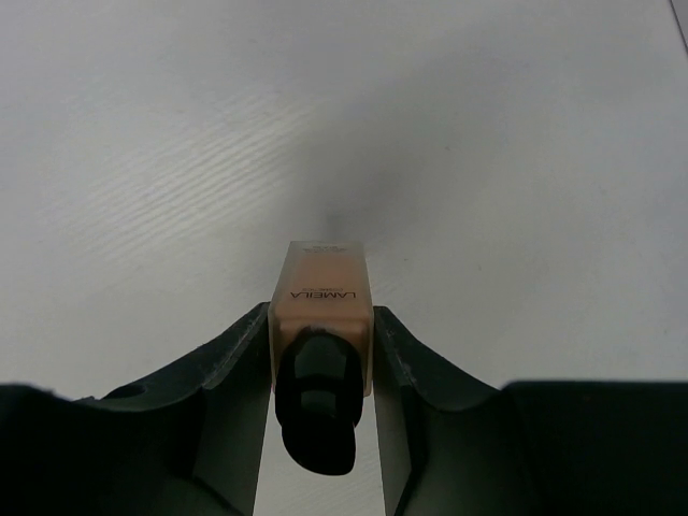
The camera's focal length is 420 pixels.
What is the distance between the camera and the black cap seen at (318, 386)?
The camera is separated from the black cap seen at (318, 386) by 10.1 cm.
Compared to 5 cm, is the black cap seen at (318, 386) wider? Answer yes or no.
no
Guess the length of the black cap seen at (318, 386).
The span of the black cap seen at (318, 386) along its longest direction is 3.5 cm.
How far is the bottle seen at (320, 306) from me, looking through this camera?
From the lens, the bottle seen at (320, 306) is about 12.6 cm away.
